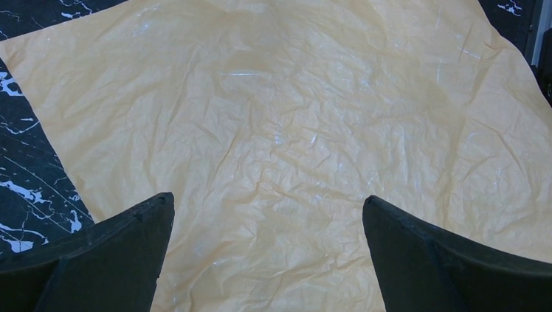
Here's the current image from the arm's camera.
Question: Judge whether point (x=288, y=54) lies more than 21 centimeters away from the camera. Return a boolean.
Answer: true

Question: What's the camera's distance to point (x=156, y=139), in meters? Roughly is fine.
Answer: approximately 0.33 meters

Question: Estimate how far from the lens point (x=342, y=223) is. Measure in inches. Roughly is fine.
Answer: approximately 14 inches

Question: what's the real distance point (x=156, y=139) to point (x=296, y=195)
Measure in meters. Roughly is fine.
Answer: approximately 0.16 meters

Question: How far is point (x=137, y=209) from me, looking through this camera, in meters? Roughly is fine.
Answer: approximately 0.12 meters

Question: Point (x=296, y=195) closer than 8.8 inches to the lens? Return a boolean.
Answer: false

